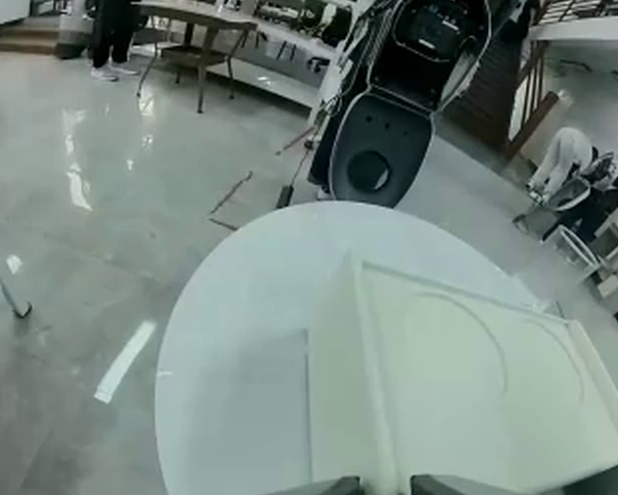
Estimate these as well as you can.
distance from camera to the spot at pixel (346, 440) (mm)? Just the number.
110
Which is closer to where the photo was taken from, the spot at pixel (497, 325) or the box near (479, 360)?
box near (479, 360)
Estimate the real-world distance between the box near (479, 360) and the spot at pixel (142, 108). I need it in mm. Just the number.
2494
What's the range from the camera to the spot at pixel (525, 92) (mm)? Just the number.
4709
